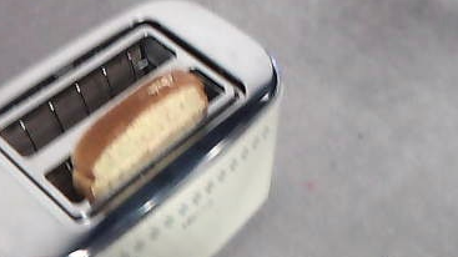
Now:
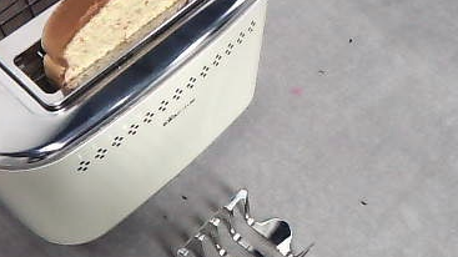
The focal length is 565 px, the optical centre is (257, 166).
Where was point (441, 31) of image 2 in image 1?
[447, 125]
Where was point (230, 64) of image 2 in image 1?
[245, 167]
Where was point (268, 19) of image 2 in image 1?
[281, 121]
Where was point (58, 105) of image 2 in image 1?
[84, 215]
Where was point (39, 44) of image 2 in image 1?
[68, 159]
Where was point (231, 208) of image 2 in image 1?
out of view
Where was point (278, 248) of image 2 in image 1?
out of view
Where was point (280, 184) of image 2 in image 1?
out of view
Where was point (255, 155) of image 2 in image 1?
[271, 250]
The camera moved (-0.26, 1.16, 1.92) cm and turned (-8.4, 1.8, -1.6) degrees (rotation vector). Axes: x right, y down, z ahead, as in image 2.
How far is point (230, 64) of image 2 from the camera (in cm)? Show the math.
In image 1: (245, 167)
Lens distortion: small
Without the rotation = (245, 167) rotated by (8.4, -1.8, 1.6) degrees = (228, 83)
Shift in y = 83 - 64 = 19 px
Pixels from centre = 83 - 166 = -83 px
Depth = (focal length * move down - pixels from centre * move ahead) / shift = (565 * 1.16 - (-83) * 1.92) / 19 = (655.4 - (-159.36)) / 19 = 814.76 / 19 = 42.9 cm
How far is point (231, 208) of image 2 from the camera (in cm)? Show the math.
In image 1: out of view, so can't triangulate
Depth by eye ~ 51.6 cm
